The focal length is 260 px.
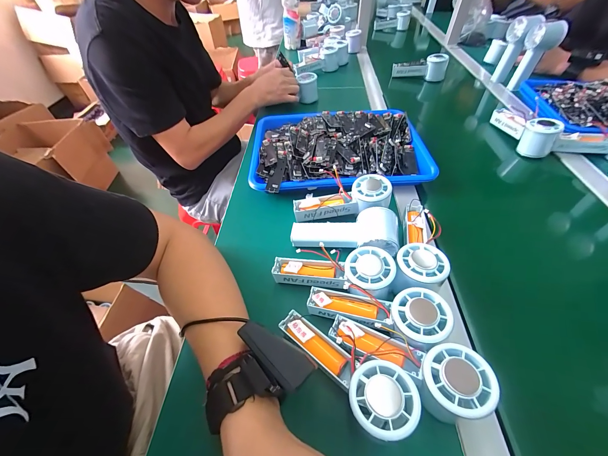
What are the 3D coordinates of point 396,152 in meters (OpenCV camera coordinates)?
(0.184, -0.151, 0.512)

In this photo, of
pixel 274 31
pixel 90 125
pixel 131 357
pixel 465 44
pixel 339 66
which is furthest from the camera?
pixel 90 125

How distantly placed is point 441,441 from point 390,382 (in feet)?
0.28

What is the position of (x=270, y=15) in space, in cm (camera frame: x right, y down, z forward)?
(-16.1, -102.8, 125.0)

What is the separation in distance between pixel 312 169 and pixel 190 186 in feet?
1.70

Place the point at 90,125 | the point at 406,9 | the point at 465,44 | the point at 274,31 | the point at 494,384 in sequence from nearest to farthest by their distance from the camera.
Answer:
the point at 494,384 < the point at 465,44 < the point at 406,9 < the point at 274,31 < the point at 90,125

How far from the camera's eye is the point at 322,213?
1.354ft

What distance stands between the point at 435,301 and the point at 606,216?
494 millimetres

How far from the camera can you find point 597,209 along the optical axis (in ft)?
1.65

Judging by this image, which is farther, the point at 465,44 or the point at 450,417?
the point at 465,44

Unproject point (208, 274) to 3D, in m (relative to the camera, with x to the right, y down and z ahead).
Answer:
(-0.108, 0.053, 0.294)

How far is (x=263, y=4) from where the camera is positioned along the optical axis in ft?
4.04

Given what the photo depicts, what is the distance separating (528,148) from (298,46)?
0.92 meters

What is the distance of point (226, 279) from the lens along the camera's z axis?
30.1cm

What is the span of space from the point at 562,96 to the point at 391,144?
452 millimetres

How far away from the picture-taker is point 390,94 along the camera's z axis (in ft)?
2.96

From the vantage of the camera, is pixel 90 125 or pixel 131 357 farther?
pixel 90 125

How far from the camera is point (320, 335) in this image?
0.28 m

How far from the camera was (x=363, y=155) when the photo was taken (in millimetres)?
479

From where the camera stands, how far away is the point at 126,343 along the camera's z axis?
428 millimetres

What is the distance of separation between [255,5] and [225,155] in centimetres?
92.1

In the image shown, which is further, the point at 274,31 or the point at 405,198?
the point at 274,31

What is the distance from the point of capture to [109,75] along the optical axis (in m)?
0.51
